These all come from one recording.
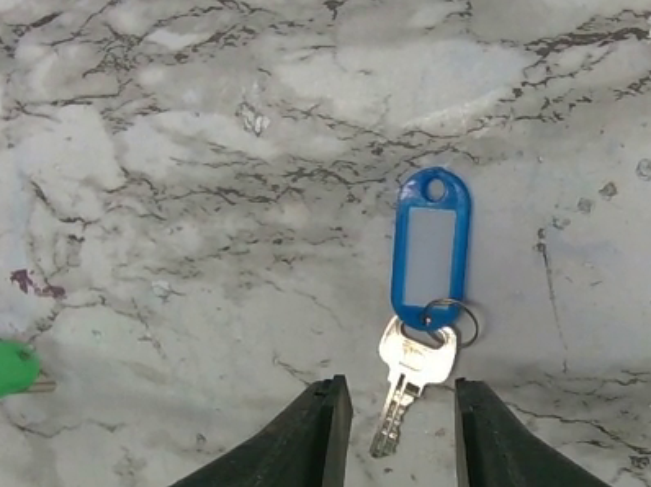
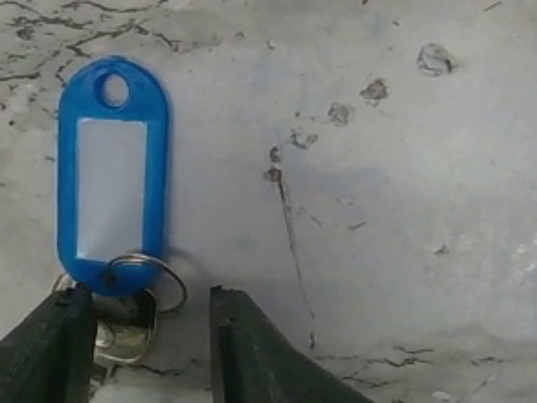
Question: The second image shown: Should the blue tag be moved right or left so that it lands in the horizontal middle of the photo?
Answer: right

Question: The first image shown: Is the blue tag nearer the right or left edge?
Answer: right

